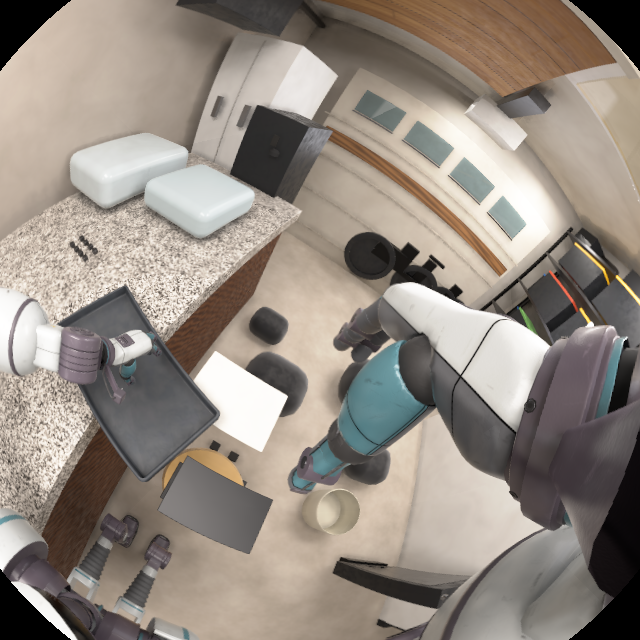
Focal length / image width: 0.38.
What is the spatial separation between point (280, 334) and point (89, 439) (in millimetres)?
1468

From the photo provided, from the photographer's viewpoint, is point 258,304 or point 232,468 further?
point 258,304

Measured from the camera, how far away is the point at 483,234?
2177mm

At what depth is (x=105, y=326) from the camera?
56.3cm

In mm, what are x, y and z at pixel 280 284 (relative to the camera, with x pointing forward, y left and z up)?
(2374, 390, 350)

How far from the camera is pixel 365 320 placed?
18.6 centimetres

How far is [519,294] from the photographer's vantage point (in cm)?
249.4

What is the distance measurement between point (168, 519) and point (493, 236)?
3.707 meters

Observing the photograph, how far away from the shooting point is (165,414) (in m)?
0.538

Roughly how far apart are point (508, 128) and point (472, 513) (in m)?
2.896

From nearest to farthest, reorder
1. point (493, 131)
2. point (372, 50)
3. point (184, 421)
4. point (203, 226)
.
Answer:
point (184, 421)
point (203, 226)
point (493, 131)
point (372, 50)

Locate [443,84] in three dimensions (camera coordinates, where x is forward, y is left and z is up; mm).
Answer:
(1366, -1212, 2311)

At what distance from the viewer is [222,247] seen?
1019mm

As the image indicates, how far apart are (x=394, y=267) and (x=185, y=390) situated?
2.259 metres

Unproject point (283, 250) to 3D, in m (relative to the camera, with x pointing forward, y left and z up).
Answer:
(2.715, 0.420, 0.800)

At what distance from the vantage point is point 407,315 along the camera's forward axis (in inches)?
4.38

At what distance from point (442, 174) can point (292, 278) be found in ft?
6.337

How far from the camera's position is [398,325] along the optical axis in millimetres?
119

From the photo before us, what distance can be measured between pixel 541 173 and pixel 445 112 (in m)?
1.244

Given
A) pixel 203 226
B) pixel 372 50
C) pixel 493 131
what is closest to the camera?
pixel 203 226

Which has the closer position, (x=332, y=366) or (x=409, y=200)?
(x=332, y=366)

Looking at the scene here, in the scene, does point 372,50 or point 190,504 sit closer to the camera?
point 190,504

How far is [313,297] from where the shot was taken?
2494 mm
